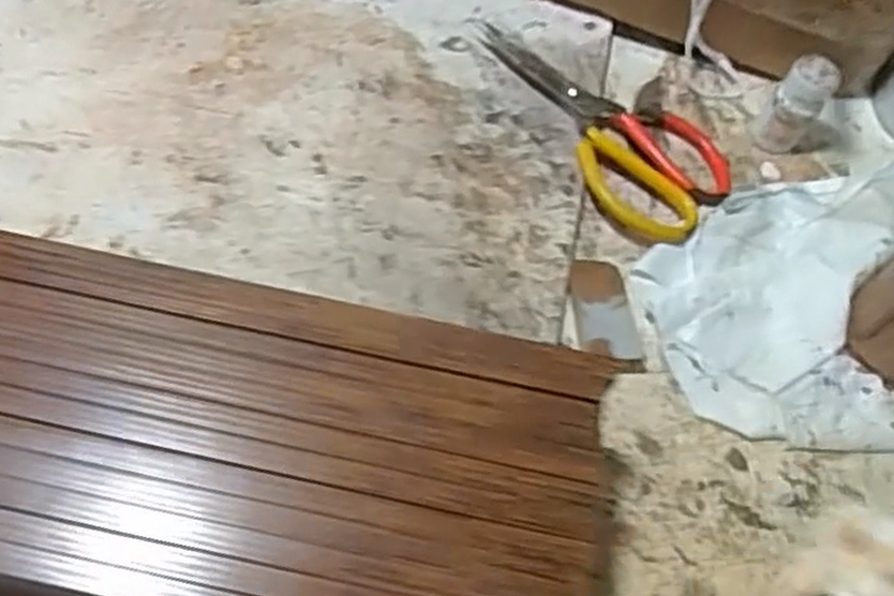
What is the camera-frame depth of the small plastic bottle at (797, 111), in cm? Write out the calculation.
Edge pixels: (827, 59), (767, 152)
Real size across the line of sight ≈ 7.4 cm
Size in the image = √((827 - 767)² + (152 - 59)²) = 111 px
Focal length ≈ 820 px
Depth = focal length × real size / size in the image = 820 × 7.4 / 111 = 54.7 cm
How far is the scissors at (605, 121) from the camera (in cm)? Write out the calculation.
Edge pixels: (481, 24), (696, 229)
Real size across the line of sight ≈ 19.9 cm
Size in the image = √((696 - 481)² + (229 - 24)²) = 297 px
Depth = focal length × real size / size in the image = 820 × 19.9 / 297 = 54.9 cm
